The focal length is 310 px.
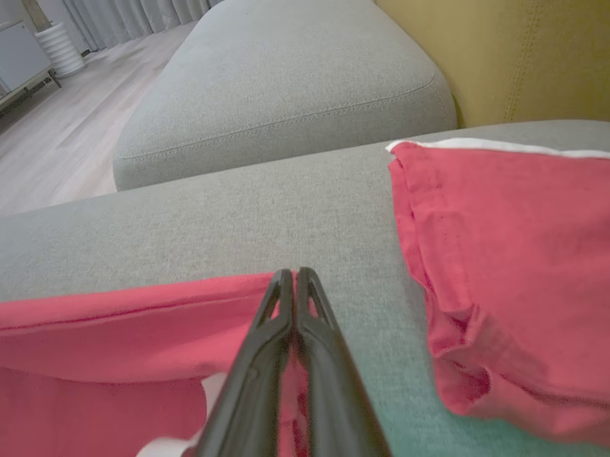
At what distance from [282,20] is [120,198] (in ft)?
1.914

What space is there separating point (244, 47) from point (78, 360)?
24.91 inches

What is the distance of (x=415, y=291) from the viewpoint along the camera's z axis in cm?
17.0

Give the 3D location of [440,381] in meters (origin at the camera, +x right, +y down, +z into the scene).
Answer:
(0.056, 0.064, 0.127)

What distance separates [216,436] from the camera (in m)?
0.052

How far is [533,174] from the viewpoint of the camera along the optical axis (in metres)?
0.172

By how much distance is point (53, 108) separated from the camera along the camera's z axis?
209.2 cm

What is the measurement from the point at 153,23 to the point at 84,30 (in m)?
0.738

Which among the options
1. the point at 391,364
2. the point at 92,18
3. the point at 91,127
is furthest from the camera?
the point at 92,18

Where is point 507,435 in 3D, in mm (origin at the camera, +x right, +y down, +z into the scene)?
(80, 82, 118)

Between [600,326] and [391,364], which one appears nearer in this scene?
[600,326]

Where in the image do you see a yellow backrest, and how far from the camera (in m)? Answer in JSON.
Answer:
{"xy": [551, 56], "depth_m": 0.348}

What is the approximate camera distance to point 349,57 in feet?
1.668

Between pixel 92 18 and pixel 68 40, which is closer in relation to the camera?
pixel 68 40

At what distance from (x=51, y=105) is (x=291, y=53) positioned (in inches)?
97.61

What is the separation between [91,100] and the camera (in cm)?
201.2

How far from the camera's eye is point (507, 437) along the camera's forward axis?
0.386ft

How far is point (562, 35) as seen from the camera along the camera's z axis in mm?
331
